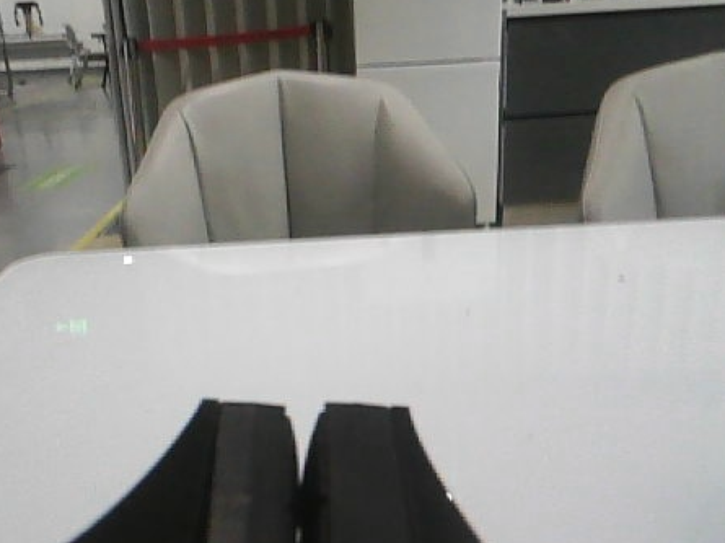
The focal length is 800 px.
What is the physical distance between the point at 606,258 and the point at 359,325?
28.5 centimetres

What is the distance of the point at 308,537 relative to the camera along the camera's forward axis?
9.2cm

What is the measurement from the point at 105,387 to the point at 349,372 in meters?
0.181

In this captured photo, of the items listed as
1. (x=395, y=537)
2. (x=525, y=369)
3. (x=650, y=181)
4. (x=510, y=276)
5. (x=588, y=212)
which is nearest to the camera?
(x=395, y=537)

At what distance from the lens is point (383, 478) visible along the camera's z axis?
9.6 cm

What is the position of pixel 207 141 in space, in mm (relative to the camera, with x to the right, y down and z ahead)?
(-223, -188, 1143)

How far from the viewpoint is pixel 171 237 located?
3.540 feet

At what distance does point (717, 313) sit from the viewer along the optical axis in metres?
0.668

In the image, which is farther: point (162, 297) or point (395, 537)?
point (162, 297)

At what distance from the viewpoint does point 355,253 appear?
0.858 metres

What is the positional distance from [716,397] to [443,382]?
174 millimetres

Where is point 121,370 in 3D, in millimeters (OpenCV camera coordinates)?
(-185, 76, 601)

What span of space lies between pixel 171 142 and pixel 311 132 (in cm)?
20.7

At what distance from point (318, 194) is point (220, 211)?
0.147 metres

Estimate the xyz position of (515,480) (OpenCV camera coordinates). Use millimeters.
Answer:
(85, 117, 456)

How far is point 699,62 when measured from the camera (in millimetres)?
1134

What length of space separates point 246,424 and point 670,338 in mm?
577

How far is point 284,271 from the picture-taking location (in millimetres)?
809

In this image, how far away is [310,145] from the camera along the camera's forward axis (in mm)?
1185

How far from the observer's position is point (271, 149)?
1.187 metres

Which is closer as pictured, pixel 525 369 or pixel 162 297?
pixel 525 369

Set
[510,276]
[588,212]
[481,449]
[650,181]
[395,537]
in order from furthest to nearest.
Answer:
1. [650,181]
2. [588,212]
3. [510,276]
4. [481,449]
5. [395,537]
